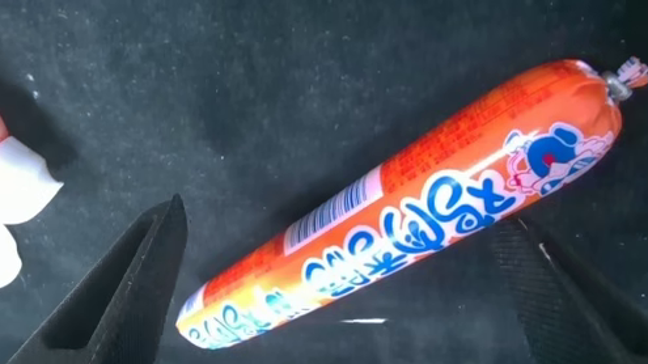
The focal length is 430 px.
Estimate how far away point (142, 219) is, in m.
0.114
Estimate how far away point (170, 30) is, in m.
0.102
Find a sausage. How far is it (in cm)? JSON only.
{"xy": [528, 138], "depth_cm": 8.6}
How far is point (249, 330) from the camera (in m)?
0.155
